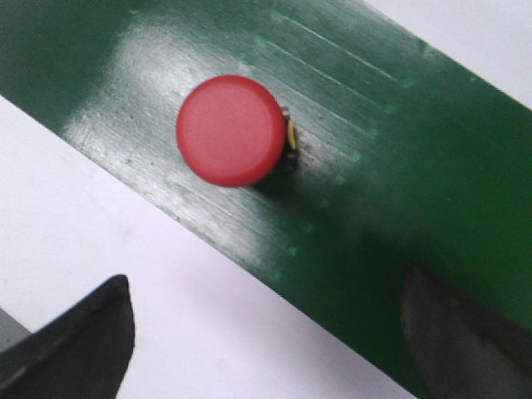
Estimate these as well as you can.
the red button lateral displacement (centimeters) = 1.1 to the left
